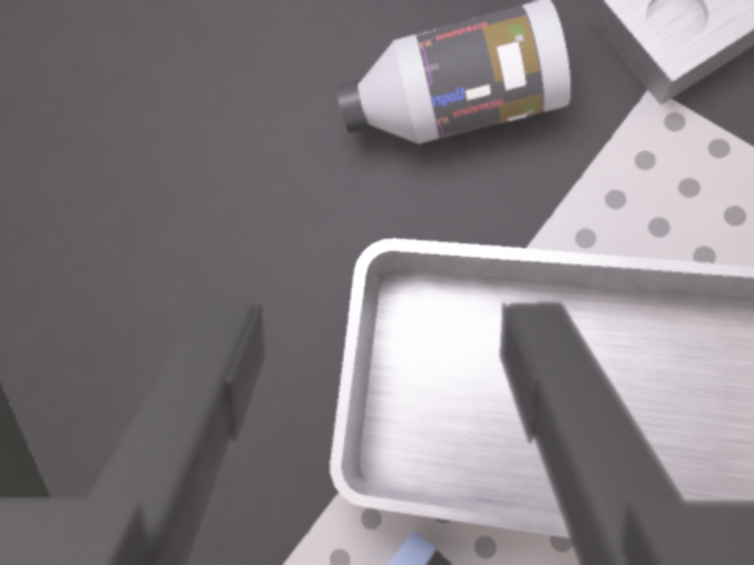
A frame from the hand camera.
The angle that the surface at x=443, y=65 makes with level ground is 9 degrees.
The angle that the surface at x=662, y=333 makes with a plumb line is 90 degrees.
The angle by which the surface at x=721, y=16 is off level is 0 degrees.
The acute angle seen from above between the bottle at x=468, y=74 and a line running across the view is 11 degrees.
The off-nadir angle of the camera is 15 degrees.
